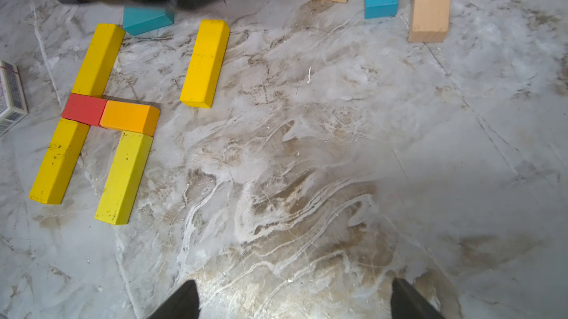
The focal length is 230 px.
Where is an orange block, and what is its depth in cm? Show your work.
Location: (124, 116)
Edges: (103, 112), (156, 122)
Size in the image = sqrt((156 - 103)^2 + (122 - 112)^2) = 54 px
True size ≈ 6.3 cm
Distance = focal length * true size / size in the image = 230 * 6.3 / 54 = 26.8 cm
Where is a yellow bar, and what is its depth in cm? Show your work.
Location: (126, 171)
Edges: (108, 173), (139, 182)
Size in the image = sqrt((139 - 108)^2 + (182 - 173)^2) = 32 px
True size ≈ 3.2 cm
Distance = focal length * true size / size in the image = 230 * 3.2 / 32 = 23.0 cm
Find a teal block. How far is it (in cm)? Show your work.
Location: (142, 19)
Edges: (123, 21), (173, 23)
Size in the image = sqrt((173 - 123)^2 + (23 - 21)^2) = 50 px
True size ≈ 6.0 cm
Distance = focal length * true size / size in the image = 230 * 6.0 / 50 = 27.6 cm
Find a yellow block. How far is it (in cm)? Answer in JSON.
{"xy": [50, 185], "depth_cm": 25.8}
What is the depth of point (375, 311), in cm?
18.1
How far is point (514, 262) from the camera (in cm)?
16.9
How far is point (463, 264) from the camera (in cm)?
17.5
